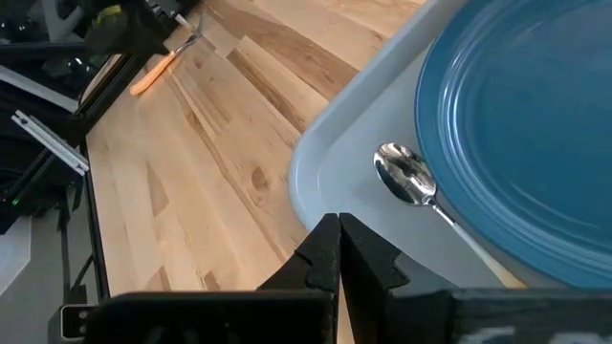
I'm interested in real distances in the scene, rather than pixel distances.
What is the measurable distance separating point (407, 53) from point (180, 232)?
1.029 feet

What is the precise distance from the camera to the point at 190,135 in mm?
433

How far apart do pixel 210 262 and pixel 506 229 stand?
26.8cm

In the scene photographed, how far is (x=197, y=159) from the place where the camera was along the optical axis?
0.404m

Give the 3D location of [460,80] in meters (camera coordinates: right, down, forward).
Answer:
(0.114, -0.071, 0.235)

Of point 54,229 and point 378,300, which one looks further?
point 54,229

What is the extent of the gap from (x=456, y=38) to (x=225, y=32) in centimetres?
38.0

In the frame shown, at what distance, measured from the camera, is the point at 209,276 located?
31.6cm

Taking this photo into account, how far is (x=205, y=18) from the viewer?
0.552 meters

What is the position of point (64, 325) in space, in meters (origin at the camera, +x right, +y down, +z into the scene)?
(-0.264, 0.162, 0.327)

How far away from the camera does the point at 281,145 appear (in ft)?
1.094

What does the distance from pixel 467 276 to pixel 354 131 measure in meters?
0.151

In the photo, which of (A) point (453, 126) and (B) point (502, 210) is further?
(A) point (453, 126)

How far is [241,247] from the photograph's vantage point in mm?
309

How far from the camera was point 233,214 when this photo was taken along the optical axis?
1.090ft

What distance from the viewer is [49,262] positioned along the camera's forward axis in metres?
2.370

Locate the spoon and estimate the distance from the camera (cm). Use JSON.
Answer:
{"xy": [410, 179], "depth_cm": 22.3}
